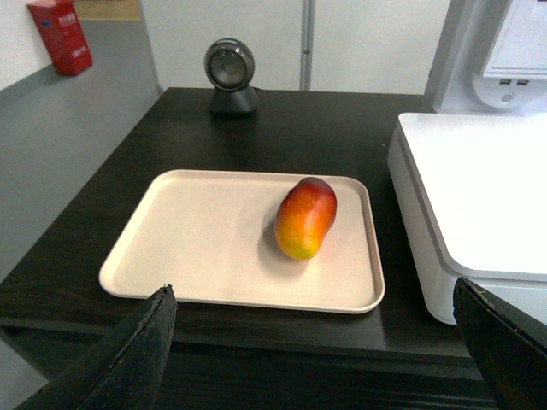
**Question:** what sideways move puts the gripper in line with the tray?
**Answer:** left: 9.8 cm

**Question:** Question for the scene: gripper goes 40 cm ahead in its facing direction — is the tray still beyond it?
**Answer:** no

